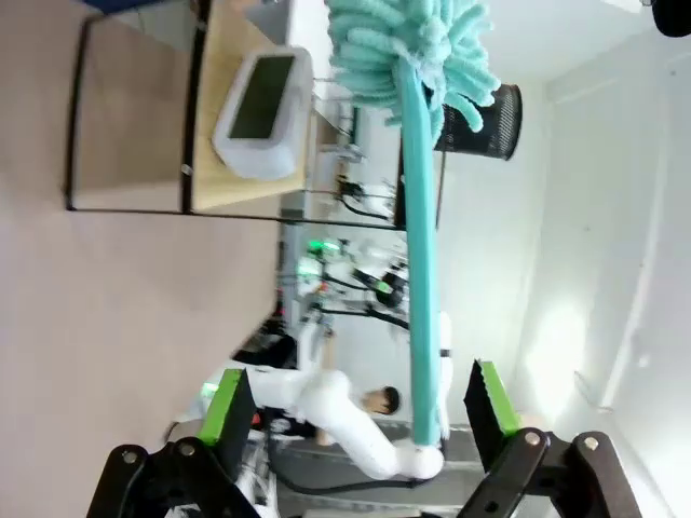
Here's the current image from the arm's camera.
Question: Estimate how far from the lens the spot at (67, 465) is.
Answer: 32.4 cm.

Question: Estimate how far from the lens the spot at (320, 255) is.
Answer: 254.4 cm.

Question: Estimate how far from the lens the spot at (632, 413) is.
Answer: 170.6 cm.

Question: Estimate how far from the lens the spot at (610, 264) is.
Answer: 218.9 cm.

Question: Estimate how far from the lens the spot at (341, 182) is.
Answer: 266.5 cm.

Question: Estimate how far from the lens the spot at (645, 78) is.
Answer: 164.6 cm.

